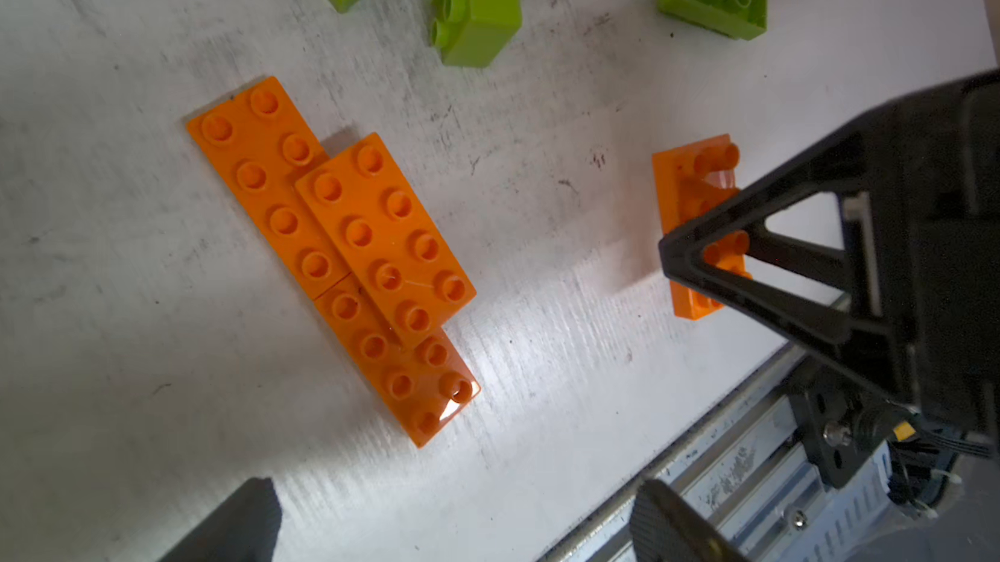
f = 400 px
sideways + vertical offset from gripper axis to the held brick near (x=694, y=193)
right 10.3 cm; up 3.8 cm
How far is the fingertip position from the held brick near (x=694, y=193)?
15.3 cm
